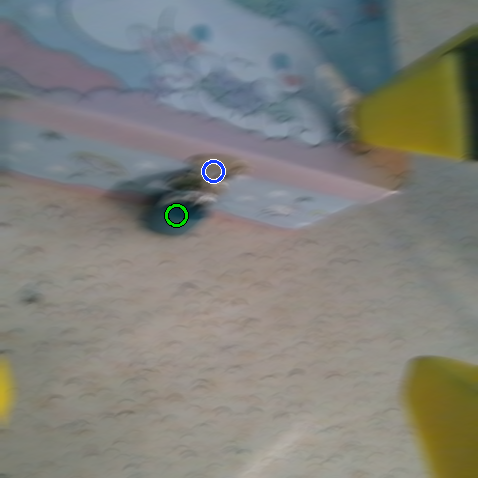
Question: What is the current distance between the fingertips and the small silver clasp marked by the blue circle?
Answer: Approx. 85mm

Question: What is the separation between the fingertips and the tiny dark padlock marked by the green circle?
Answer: Approx. 96mm

